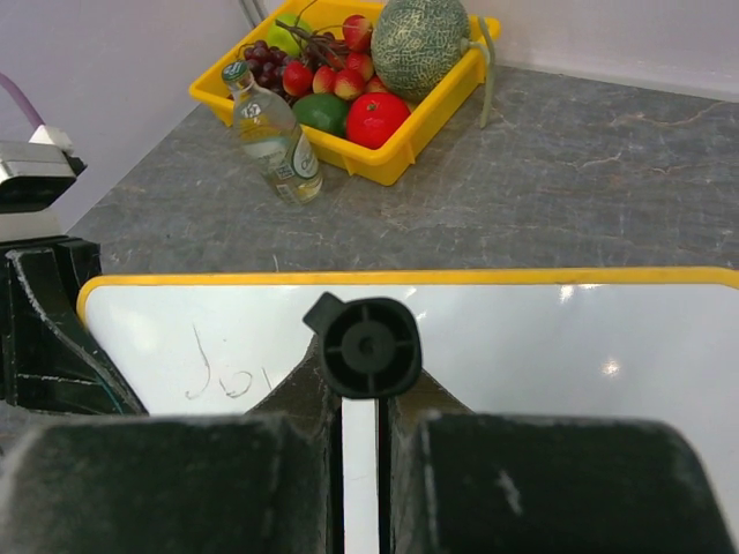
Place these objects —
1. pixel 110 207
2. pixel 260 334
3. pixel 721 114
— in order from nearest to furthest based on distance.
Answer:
pixel 260 334, pixel 721 114, pixel 110 207

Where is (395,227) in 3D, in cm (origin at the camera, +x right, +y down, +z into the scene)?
(3.0, -5.3, 48.6)

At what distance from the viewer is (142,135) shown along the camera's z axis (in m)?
0.754

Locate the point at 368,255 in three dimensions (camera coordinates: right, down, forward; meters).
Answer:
(0.002, -0.023, 0.476)

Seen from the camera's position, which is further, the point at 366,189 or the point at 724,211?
the point at 366,189

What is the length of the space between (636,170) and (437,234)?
0.204 meters

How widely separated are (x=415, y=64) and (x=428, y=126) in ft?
0.223

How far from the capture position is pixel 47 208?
11.42 inches

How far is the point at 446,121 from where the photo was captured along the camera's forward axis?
1.781 ft

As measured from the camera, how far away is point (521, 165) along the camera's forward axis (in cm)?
48.2

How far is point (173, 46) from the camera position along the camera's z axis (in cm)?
73.9

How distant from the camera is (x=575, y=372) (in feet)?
0.655

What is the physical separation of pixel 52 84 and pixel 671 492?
814 millimetres

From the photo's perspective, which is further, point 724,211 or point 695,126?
point 695,126

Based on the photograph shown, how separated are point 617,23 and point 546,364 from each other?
466 mm

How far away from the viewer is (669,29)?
0.462m

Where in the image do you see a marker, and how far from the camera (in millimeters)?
(371, 346), 77 millimeters

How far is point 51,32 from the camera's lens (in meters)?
0.609
